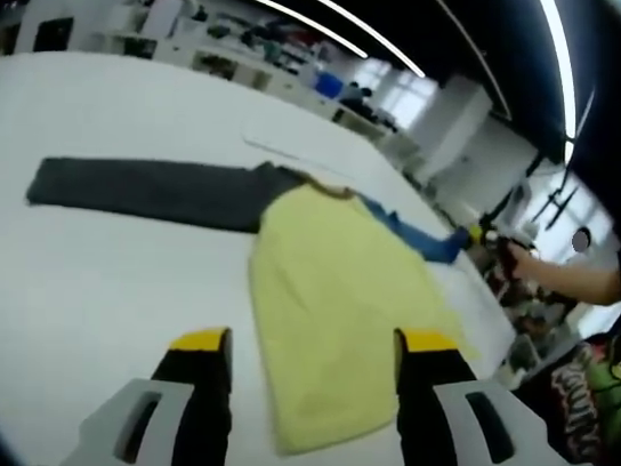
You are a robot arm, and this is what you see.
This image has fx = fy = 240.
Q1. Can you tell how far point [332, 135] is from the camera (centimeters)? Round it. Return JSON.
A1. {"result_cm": 90}

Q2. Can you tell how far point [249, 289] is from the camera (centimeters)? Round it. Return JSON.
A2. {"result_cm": 22}

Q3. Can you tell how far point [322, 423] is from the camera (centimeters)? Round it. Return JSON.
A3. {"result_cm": 16}

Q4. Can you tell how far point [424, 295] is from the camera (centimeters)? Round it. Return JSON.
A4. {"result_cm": 38}

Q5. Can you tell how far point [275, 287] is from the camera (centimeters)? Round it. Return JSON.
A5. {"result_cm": 24}

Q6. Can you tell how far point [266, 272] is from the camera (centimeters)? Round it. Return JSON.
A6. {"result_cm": 25}

